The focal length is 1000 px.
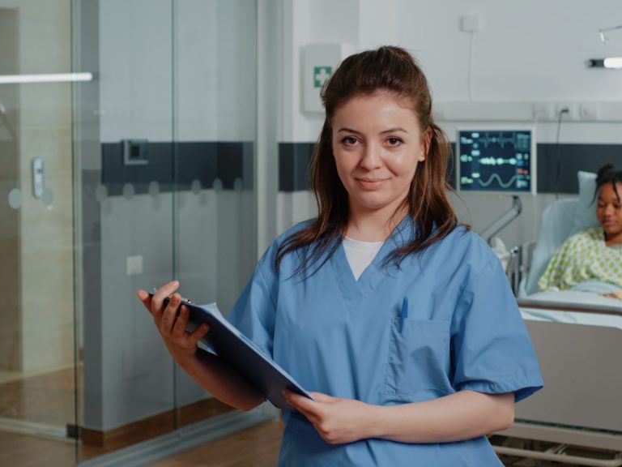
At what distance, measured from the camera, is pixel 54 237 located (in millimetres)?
3460

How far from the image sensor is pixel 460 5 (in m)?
4.77

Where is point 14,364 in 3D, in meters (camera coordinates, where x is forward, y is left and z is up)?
(3.31, 0.99, -0.44)

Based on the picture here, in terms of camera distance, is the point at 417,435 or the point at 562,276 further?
the point at 562,276

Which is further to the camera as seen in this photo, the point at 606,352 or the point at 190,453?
the point at 190,453

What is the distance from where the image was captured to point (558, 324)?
310 centimetres

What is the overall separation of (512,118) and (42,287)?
230cm

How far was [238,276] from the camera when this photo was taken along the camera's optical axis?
4487 mm

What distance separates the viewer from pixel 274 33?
4532mm

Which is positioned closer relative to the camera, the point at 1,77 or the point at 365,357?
the point at 365,357

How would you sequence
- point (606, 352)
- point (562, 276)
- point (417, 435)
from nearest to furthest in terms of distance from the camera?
point (417, 435) < point (606, 352) < point (562, 276)

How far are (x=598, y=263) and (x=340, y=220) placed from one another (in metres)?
2.67

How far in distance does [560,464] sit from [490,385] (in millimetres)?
2663

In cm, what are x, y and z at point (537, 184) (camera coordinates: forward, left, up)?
(461, -103, 22)

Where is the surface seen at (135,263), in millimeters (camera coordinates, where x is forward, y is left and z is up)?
(3886, 687, -116)

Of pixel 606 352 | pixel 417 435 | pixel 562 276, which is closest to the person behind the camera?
pixel 417 435

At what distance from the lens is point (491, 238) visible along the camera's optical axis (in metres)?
4.39

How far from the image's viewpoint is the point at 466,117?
4.68 meters

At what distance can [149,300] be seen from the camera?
1388 mm

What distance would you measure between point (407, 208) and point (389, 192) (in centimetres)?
8

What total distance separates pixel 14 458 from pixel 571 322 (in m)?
1.89

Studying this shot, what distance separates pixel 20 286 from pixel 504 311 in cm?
231

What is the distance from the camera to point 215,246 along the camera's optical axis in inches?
171
